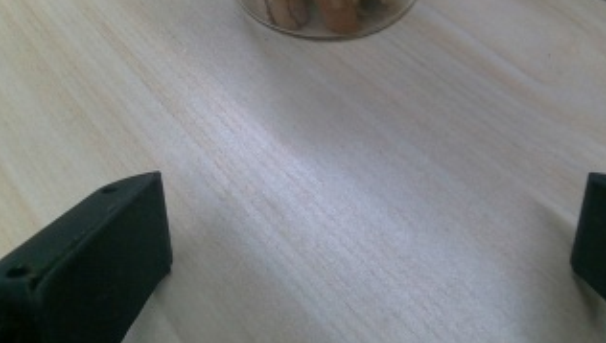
- What's the front-to-back distance from the point at 206,215 to the point at 524,18, relative to the camera?
- 21 mm
- Compute the norm of the vector from the point at 524,18 to the point at 16,29.
- 160 mm
- From the viewpoint of this shot, is the point at 16,29 under 70 mm away?
- no
- From the camera, how far is the point at 349,236?
- 99 mm
- Report the depth value at the point at 319,29.
- 122 mm
- which one closer to camera, the point at 459,273 or the point at 591,18?
- the point at 459,273
- Give me the direct distance from the point at 349,236 to the point at 459,273.
- 26 mm
